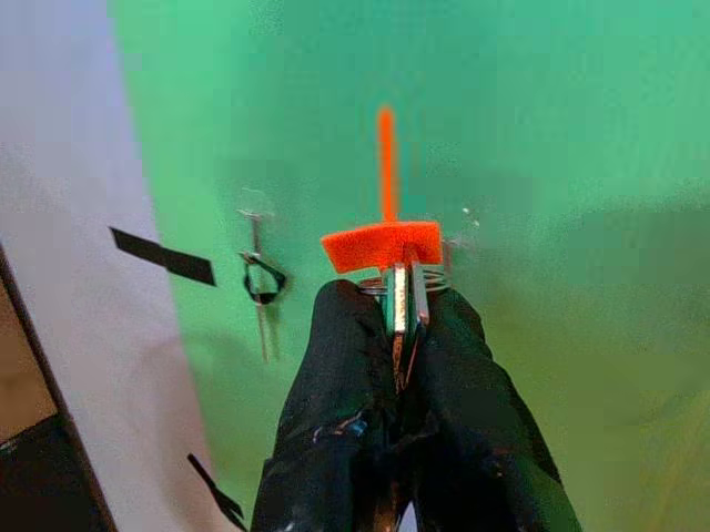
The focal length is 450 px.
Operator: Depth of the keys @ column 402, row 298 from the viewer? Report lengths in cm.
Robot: Somewhere near 8.6 centimetres.
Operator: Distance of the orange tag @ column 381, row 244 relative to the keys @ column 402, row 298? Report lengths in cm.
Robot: I get 1.7 centimetres.
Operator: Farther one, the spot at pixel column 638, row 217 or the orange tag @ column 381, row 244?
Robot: The spot at pixel column 638, row 217, by depth.
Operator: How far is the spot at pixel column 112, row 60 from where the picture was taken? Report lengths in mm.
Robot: The spot at pixel column 112, row 60 sits about 225 millimetres away.
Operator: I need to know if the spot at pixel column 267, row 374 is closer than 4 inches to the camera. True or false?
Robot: False.
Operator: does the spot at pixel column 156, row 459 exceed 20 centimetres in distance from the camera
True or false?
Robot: True.
